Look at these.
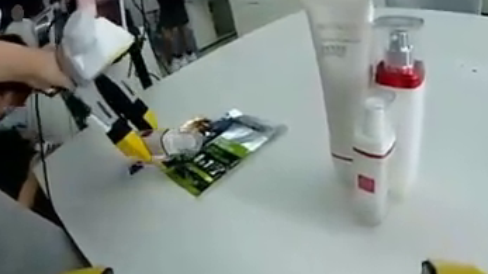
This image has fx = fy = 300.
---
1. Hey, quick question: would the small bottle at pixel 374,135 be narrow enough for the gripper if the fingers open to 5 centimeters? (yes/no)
yes
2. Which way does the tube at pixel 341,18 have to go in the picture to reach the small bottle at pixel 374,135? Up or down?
down
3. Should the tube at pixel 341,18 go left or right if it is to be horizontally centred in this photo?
left
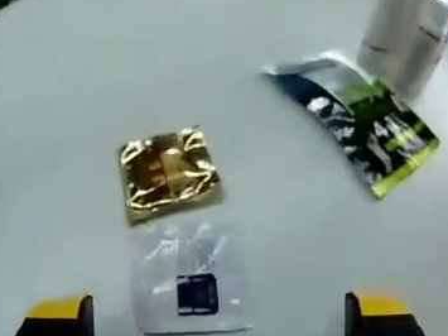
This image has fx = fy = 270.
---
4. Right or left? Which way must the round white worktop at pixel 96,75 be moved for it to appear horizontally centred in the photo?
right
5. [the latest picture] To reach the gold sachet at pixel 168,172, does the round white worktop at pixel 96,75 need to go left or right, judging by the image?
right
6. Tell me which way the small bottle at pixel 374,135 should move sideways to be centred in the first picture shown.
left
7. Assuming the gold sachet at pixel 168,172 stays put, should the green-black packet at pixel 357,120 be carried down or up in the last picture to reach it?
down
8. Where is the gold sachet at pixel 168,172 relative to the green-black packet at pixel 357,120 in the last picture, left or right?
left
